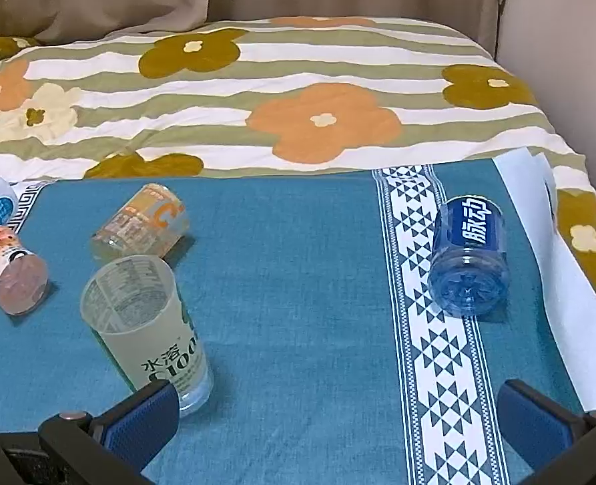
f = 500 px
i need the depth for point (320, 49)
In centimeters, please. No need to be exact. 116 centimeters
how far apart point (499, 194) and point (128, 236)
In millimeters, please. 378 millimeters
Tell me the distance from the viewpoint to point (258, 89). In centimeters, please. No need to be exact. 104 centimeters
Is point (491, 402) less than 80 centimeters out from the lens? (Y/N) Y
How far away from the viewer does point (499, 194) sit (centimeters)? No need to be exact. 51 centimeters
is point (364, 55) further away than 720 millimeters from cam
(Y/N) Y
